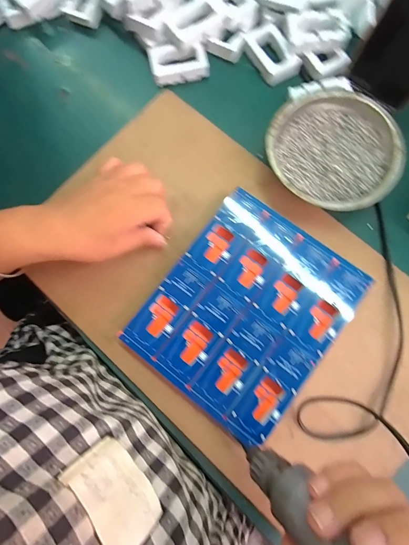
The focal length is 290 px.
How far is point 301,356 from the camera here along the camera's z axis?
26.7 centimetres

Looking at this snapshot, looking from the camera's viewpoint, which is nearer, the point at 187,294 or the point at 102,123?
the point at 187,294

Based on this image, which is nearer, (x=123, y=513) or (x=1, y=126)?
(x=123, y=513)

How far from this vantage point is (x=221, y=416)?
260 mm

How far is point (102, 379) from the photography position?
0.278 metres

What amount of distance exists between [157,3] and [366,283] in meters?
0.378

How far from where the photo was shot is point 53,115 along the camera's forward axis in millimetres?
395

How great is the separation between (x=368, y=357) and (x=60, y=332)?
33.8 centimetres

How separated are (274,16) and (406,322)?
0.371 metres

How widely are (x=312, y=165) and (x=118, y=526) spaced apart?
0.328 m

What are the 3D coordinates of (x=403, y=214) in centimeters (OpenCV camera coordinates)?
(21.1, -6.2, 30.9)

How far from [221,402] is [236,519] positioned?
0.145 meters

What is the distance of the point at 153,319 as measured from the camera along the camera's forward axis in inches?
10.98

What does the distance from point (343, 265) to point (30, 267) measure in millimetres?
299

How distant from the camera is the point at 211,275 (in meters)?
0.283

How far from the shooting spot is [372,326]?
0.292m

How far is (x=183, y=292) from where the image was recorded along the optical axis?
28.2cm

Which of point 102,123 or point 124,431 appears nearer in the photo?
point 124,431

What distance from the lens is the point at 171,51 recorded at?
13.24 inches

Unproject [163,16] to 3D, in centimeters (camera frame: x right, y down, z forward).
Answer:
(-4.7, -29.0, 33.0)

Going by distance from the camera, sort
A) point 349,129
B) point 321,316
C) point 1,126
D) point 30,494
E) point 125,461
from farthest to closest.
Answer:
point 1,126, point 349,129, point 321,316, point 125,461, point 30,494

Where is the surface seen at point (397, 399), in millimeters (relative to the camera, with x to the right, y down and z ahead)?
(178, 117, 270)

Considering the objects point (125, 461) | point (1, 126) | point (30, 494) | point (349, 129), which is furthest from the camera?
point (1, 126)
